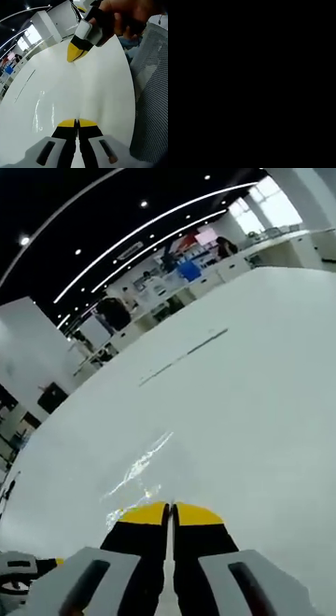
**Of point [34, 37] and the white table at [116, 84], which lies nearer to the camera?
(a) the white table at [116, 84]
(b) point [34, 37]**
a

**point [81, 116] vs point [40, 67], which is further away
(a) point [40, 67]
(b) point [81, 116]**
a

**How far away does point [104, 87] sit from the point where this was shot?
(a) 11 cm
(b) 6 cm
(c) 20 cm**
c

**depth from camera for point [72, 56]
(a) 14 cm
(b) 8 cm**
a

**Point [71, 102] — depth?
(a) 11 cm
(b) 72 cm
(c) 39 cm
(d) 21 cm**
d

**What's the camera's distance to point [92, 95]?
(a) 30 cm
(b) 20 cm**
b

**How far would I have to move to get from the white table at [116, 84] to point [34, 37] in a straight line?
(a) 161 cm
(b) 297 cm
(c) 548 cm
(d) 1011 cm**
c

